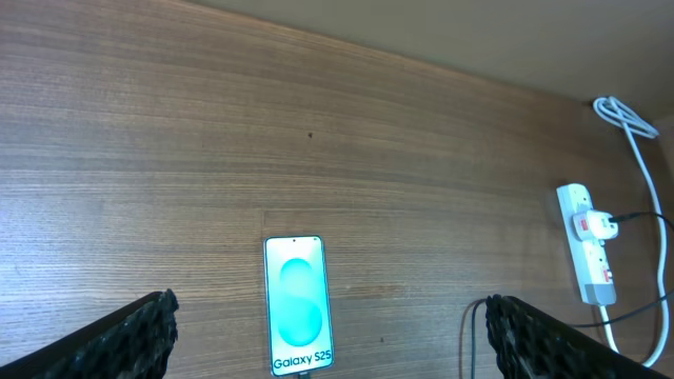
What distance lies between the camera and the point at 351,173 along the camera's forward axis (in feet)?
1.523

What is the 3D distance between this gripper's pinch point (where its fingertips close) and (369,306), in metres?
0.340

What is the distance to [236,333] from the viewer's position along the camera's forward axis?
352 mm

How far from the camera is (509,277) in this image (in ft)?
1.678

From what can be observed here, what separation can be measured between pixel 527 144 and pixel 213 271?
0.572 m

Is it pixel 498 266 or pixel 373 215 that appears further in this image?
pixel 498 266

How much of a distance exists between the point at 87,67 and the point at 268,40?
0.220 metres

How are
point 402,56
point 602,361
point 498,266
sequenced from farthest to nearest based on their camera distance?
point 402,56 > point 498,266 > point 602,361

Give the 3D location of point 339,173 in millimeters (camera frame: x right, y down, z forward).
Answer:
(3, -23, 457)

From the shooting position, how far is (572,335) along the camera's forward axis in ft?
0.230

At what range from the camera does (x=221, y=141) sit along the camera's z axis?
1.344 ft

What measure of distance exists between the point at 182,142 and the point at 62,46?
0.541ft

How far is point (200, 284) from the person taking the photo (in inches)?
13.94

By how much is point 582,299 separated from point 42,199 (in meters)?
0.746

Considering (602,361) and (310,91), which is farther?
(310,91)

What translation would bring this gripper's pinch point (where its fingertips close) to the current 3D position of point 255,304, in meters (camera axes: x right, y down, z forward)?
(-0.088, 0.090, 0.272)

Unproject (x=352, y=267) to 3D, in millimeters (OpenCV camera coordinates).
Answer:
(18, 96, 423)

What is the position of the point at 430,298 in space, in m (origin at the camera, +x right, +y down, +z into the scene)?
(0.122, 0.143, 0.450)

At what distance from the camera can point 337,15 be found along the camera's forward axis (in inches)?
19.28

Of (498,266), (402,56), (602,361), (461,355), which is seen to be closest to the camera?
(602,361)

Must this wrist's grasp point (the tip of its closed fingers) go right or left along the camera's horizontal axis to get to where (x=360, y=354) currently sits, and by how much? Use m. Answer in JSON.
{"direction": "right", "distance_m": 0.028}

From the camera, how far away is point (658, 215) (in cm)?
70.8

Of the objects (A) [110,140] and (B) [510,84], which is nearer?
(A) [110,140]

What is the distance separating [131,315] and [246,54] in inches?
17.44

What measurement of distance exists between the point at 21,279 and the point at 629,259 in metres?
0.896

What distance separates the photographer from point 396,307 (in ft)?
1.404

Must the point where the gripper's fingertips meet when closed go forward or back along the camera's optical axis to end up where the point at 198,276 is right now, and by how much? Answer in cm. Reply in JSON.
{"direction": "forward", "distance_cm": 26.1}
